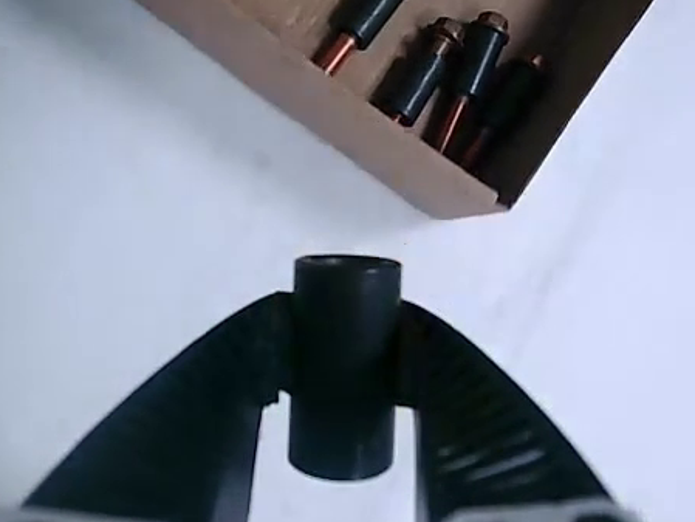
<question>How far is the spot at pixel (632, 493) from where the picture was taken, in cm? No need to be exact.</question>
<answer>35 cm</answer>
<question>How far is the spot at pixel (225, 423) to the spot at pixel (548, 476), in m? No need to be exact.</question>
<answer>0.04 m</answer>
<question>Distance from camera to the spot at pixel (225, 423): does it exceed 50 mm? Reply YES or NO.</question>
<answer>YES</answer>
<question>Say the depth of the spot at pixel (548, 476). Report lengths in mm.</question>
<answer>89 mm</answer>
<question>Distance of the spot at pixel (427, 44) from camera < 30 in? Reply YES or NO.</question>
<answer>YES</answer>
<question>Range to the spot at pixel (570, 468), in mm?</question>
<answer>91 mm</answer>
